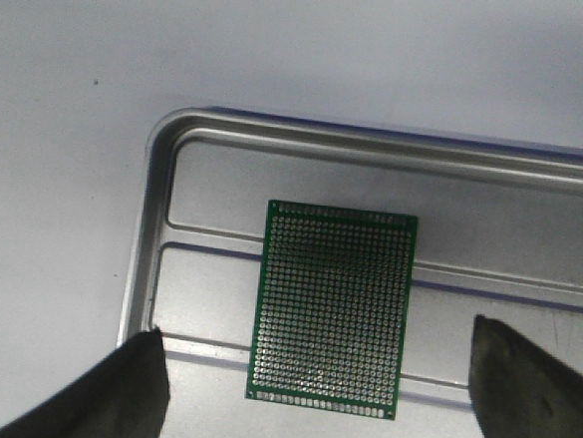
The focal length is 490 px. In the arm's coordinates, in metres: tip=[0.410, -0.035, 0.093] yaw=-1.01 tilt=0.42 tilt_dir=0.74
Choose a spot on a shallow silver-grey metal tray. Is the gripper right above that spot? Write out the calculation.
Shallow silver-grey metal tray: at (293, 140)
Spot straight below the gripper: (335, 319)
Offset right in the picture ≈ -0.014 m
Offset up in the picture ≈ 0.073 m
Picture right, in the arm's axes = (cos(yaw), sin(yaw)) = (cos(-1.01), sin(-1.01)) = (0.532, -0.847)
Picture up, in the arm's axes = (-sin(yaw), cos(yaw)) = (0.847, 0.532)
Move = offset right · picture right + offset up · picture up = -0.014 · (0.532, -0.847) + 0.073 · (0.847, 0.532) = (0.054, 0.051) m
Goal = tip + move = (0.410, -0.035) + (0.054, 0.051) = (0.464, 0.016) m
Length of the move = √(0.054² + 0.051²) = 0.074 m
Lined up (within 0.02 m)? 0.074 ≥ 0.02, so no
